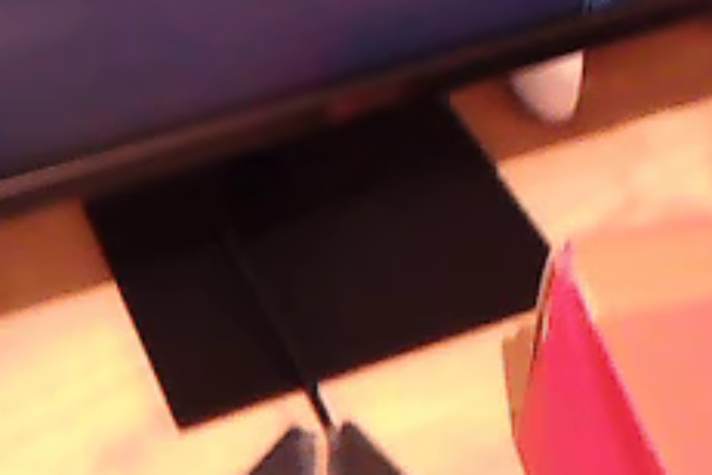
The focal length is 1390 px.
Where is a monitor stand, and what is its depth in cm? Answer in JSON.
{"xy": [275, 269], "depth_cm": 61.5}
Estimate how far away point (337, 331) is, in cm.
59.1
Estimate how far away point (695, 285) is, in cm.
46.4
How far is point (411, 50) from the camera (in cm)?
52.0
